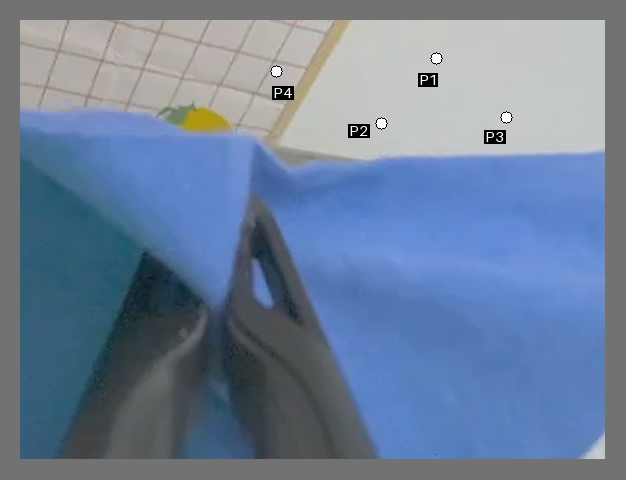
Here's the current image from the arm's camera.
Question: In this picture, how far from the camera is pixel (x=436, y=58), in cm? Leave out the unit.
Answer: 120

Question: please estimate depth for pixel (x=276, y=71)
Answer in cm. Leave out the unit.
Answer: 85

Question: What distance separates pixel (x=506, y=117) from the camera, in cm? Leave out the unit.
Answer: 137

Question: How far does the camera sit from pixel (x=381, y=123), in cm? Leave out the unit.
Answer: 127

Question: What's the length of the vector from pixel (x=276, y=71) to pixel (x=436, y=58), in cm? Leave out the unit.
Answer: 43

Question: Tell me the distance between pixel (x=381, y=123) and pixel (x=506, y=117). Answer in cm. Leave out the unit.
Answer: 25

